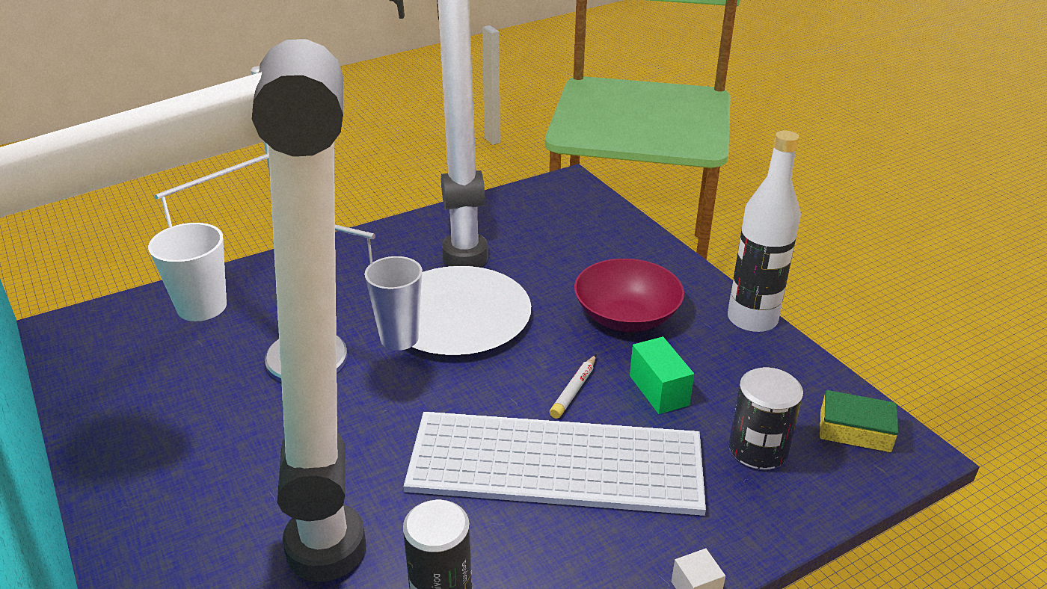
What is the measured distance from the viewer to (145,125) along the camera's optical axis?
2.313 feet

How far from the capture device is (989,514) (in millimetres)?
1889

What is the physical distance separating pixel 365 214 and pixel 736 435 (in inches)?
74.32

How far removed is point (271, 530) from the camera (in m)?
1.07

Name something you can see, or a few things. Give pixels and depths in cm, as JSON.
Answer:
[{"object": "sponge", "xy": [858, 421], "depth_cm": 116.7}, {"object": "can", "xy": [765, 418], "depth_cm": 109.5}]

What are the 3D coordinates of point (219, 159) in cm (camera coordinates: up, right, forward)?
(45.3, -102.1, 311.2)

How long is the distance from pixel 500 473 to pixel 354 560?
0.20 m

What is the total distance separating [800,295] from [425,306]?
4.626 ft

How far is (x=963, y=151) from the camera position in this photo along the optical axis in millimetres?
3190

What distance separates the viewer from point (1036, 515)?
1888 millimetres

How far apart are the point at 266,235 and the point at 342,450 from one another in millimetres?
1865

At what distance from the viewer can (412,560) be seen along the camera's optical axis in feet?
3.02

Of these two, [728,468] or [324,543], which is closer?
[324,543]

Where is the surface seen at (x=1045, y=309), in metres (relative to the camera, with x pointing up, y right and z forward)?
(-0.041, 1.382, 2.454)

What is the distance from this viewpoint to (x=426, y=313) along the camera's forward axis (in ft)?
4.59

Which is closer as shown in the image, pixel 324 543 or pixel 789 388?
pixel 324 543

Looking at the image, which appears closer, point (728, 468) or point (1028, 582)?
point (728, 468)

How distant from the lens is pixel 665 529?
1.07 meters
